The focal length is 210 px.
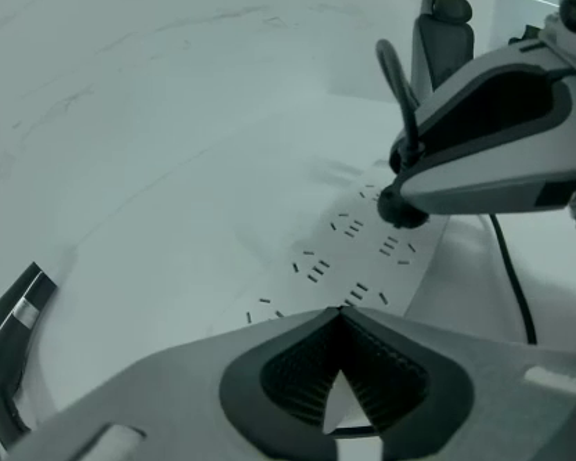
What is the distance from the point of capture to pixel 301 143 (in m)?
0.296

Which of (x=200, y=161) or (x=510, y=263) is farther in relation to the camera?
(x=200, y=161)

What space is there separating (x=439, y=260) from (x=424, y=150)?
0.095 m

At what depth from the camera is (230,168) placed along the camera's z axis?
287 millimetres

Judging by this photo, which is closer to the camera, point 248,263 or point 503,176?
point 503,176

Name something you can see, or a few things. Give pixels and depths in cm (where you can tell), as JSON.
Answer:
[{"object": "black plug", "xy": [393, 208]}, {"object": "white power strip", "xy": [344, 251], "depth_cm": 13.6}]

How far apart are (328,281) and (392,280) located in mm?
41

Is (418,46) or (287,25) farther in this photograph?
(418,46)

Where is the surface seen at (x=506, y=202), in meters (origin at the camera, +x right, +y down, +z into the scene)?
(0.080, -0.008, 0.050)

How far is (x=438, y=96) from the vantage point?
0.080m

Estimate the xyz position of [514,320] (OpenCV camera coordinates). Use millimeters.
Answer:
(148, 70, 86)

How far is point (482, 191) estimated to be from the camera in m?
0.053

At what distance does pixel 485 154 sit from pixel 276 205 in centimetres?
18.7

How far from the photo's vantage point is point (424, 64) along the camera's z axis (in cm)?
65.4

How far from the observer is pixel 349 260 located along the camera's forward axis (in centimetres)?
13.1

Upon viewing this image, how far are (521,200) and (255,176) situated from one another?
0.841 feet

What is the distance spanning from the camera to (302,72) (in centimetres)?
38.8

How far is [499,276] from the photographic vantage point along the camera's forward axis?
10.7 centimetres
